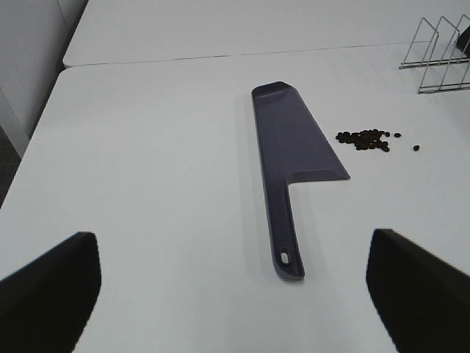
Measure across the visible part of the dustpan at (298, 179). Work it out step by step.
Actual size ≈ 11.7 cm
Edges: (262, 184), (347, 174)
Size in pixels = √((347 − 262)² + (184 − 174)²) = 86 px
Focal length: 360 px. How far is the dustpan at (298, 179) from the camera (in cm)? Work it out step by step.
Depth = focal length × actual size ÷ size in pixels = 360 × 11.7 ÷ 86 = 49.0 cm
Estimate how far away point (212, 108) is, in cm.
58.8
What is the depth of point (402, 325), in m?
0.10
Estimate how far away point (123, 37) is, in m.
0.74
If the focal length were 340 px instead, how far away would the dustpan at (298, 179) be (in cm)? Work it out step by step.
Depth = focal length × actual size ÷ size in pixels = 340 × 11.7 ÷ 86 = 46.3 cm
